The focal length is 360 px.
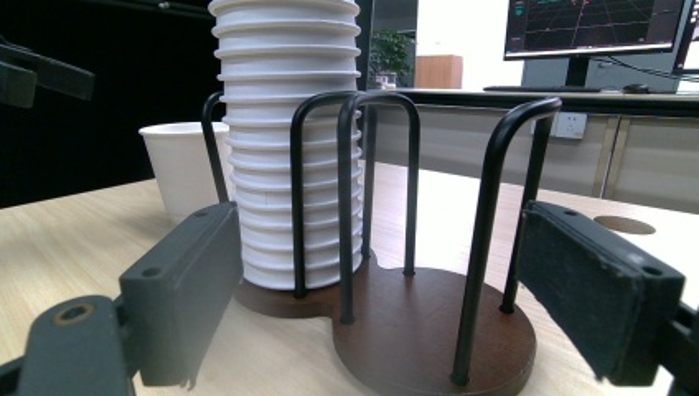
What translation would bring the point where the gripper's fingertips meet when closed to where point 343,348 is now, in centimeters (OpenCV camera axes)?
(-1.1, 6.5, 6.2)

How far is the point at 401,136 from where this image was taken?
169.4cm

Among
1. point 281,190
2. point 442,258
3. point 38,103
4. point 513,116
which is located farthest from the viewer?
point 38,103

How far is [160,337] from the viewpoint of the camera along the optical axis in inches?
2.64

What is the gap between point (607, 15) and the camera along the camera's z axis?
4.495ft

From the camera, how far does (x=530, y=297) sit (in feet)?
0.76

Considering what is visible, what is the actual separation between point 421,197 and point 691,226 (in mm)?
264

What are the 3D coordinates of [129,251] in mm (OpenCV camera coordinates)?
(-184, 45, 300)

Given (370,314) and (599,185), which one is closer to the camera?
(370,314)

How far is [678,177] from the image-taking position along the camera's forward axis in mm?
1120

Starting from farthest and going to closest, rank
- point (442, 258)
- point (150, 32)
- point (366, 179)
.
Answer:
1. point (150, 32)
2. point (442, 258)
3. point (366, 179)

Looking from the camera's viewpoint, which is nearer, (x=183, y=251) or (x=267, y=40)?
(x=183, y=251)

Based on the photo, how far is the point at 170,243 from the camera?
0.259ft

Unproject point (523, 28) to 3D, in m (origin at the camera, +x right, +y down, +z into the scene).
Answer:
(0.765, -0.742, 1.550)

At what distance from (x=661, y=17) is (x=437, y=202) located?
148.8cm

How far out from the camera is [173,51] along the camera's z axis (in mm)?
1203

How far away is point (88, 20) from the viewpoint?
1.02 m

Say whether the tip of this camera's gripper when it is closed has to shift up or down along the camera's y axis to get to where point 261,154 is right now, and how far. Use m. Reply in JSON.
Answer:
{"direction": "up", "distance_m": 0.033}

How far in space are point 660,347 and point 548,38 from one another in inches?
70.52

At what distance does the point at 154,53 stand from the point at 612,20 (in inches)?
65.99

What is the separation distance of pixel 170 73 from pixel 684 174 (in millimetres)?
1694

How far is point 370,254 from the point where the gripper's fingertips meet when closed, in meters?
0.15

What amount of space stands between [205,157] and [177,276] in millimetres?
284

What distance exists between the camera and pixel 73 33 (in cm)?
99.4

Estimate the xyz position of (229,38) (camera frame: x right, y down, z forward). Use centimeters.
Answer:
(-6.2, -8.4, 18.6)

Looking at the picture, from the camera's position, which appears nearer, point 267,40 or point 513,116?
point 513,116

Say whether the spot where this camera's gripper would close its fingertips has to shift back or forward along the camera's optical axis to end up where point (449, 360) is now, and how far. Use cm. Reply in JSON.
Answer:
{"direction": "forward", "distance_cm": 5.3}
